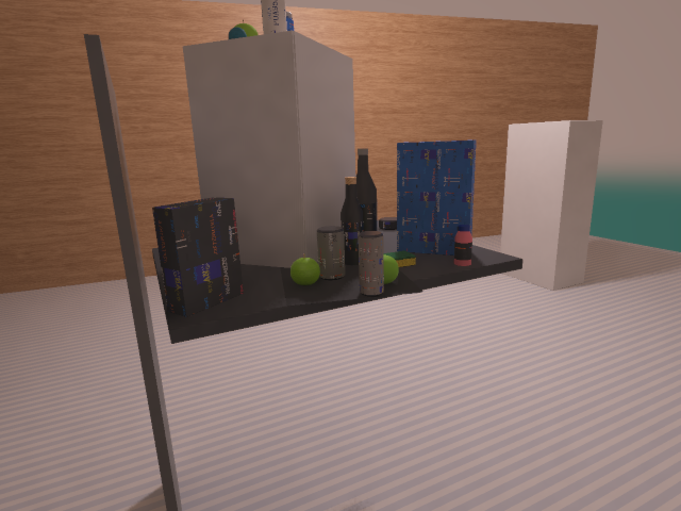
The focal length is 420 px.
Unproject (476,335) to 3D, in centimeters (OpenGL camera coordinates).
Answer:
(87.1, -51.6, -272.6)

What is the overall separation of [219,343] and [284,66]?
2.126 meters

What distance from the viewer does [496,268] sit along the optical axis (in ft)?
3.644

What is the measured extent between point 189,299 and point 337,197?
597 millimetres

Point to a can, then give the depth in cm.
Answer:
(331, 252), 100.2 cm

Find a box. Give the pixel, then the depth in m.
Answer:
(433,194), 1.180 m

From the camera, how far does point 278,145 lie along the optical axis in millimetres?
1058

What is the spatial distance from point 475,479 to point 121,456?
4.683 ft

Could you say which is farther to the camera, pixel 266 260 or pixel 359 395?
pixel 359 395

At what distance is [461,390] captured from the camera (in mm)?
2147

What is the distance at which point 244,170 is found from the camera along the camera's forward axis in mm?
1113

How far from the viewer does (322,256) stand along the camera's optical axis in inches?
39.75

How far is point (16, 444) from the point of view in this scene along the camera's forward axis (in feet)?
6.121

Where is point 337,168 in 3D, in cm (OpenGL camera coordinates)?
(-0.8, 26.0, -127.3)

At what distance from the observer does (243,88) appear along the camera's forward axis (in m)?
1.054

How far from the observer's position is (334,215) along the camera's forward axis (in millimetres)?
1272

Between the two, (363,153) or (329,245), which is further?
(363,153)

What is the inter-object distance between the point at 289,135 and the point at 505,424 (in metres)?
1.590

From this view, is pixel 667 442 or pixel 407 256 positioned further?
pixel 667 442
